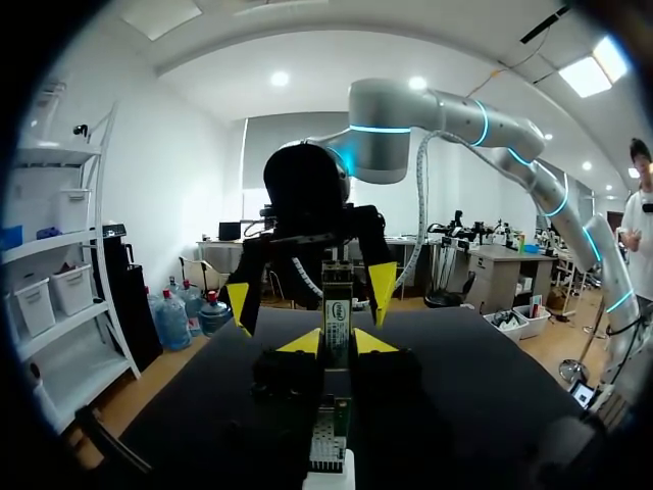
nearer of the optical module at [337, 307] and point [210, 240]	the optical module at [337, 307]
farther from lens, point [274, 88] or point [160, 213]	point [274, 88]
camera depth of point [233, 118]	2.6 meters
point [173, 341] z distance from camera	1.2 meters
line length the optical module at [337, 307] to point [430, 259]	2.7 meters
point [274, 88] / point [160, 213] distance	1.9 meters
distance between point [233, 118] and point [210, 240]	1.9 meters
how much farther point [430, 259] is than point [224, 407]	2.3 meters
